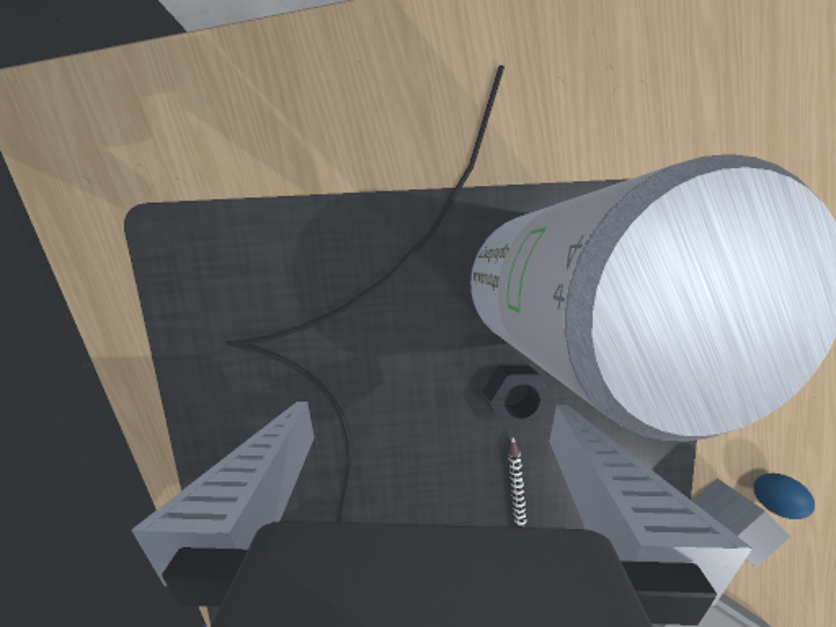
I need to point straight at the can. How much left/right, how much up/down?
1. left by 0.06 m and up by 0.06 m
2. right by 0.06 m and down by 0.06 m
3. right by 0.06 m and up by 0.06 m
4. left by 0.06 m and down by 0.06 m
3
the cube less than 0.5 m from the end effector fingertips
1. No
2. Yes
2
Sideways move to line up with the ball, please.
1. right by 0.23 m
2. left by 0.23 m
1
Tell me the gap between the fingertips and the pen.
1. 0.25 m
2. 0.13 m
2
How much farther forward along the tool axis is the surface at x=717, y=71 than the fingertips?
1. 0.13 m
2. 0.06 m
1
